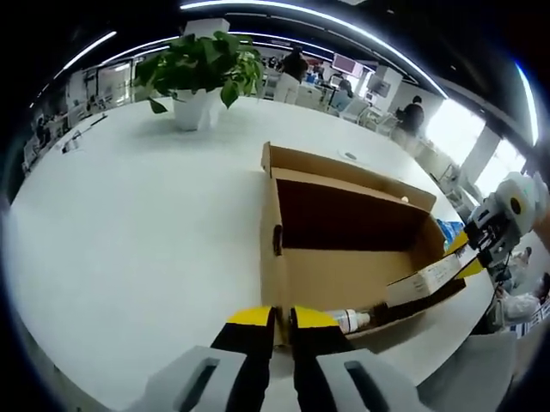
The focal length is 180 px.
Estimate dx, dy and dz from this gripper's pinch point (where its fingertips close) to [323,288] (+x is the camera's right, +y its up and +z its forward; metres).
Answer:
(0.051, -0.031, 0.087)

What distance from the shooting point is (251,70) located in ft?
1.15

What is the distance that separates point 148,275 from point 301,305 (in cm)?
18.6

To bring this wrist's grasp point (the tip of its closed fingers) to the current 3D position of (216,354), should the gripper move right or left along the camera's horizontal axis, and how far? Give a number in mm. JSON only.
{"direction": "left", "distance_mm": 25}

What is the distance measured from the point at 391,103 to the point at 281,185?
6.09m

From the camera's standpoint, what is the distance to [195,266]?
0.632 ft

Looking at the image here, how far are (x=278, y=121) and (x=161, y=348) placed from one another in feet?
2.26

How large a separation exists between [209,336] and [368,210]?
24.7cm

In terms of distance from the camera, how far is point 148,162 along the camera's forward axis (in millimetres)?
289

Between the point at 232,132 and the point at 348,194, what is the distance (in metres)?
0.39

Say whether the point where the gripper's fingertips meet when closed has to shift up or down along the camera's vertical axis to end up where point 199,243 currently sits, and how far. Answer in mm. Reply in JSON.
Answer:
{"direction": "up", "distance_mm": 25}

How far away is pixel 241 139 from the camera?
42.1cm

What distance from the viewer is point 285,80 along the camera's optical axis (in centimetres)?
196.3

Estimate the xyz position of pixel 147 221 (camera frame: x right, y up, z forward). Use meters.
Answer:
(-0.200, 0.004, 0.210)

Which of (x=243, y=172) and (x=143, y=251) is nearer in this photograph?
(x=143, y=251)

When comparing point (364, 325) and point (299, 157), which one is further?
point (299, 157)

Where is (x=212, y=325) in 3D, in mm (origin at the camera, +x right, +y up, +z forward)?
(-74, -106, 156)

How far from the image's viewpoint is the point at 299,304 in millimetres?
191

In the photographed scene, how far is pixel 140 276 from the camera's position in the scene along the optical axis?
0.524ft

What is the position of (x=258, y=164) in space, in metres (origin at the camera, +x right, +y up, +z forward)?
(-0.054, 0.123, 0.359)

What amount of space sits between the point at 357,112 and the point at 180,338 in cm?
293.9

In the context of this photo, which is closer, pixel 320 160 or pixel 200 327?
pixel 200 327

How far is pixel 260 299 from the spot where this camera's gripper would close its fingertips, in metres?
0.08

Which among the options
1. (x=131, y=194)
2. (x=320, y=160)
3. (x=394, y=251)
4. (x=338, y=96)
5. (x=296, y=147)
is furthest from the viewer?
(x=338, y=96)

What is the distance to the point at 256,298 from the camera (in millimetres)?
188

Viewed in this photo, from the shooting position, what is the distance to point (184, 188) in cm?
26.8

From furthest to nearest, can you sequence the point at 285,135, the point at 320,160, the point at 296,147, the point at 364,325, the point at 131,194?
the point at 285,135 → the point at 296,147 → the point at 320,160 → the point at 131,194 → the point at 364,325
